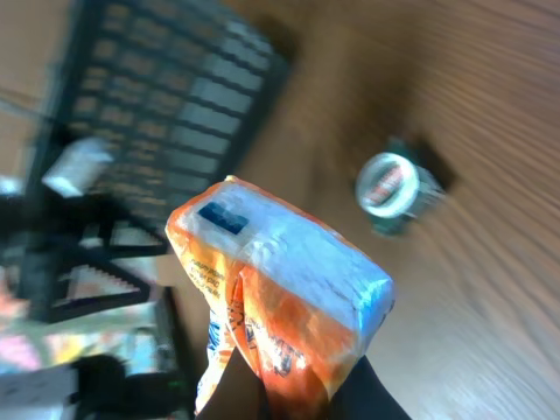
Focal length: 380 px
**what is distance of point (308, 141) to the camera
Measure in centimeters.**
Point (308, 141) sits about 47.8 cm away.

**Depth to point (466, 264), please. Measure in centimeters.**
28.5 cm or so.

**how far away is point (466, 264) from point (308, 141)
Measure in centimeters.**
I get 25.4 cm.

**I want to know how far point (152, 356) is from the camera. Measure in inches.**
About 24.5 in.

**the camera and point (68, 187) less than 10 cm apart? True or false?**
False.

